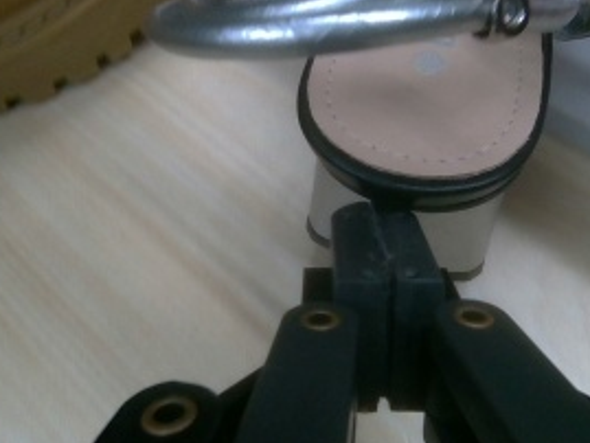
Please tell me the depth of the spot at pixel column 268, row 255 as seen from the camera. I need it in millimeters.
155mm
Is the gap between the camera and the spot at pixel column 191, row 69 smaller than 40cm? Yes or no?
yes
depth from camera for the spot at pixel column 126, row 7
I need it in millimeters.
173mm
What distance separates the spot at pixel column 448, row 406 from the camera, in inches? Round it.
3in
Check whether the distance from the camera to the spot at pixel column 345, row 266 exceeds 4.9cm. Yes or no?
yes
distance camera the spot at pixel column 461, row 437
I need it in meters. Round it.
0.07m
